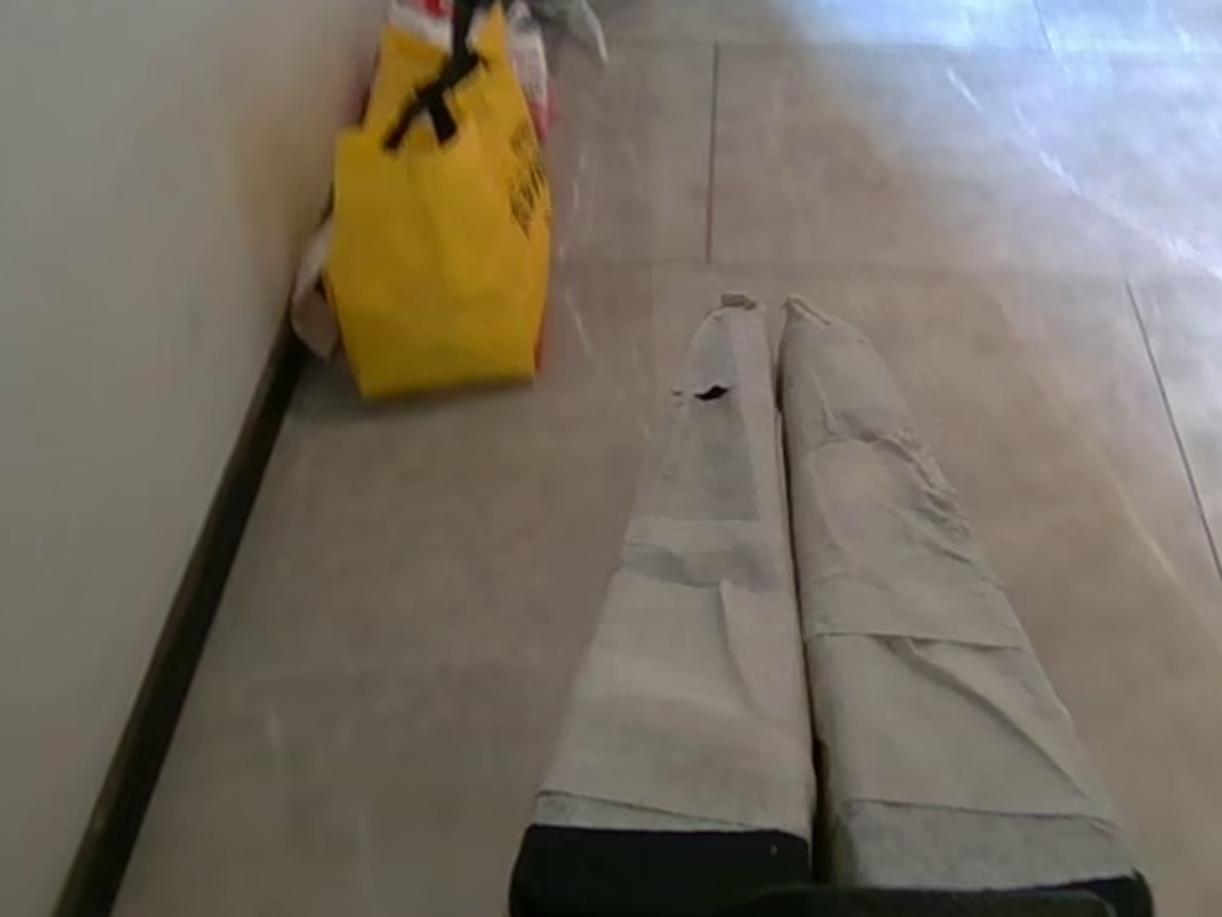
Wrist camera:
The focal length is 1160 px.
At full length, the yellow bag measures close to 30.3 centimetres.
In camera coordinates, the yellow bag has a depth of 86.1 centimetres.
